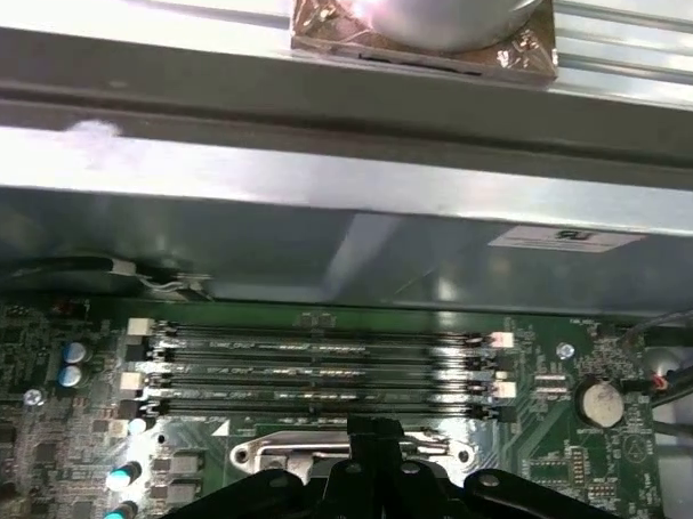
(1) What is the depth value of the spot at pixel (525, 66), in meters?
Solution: 0.266 meters
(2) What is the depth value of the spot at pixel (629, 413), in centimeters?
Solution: 21.3 centimeters
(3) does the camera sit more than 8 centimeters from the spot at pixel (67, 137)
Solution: nope
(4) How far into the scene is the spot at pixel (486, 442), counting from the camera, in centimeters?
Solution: 20.0 centimeters
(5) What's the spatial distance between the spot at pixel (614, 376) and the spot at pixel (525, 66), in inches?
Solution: 7.0 inches
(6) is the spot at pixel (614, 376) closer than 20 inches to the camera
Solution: yep
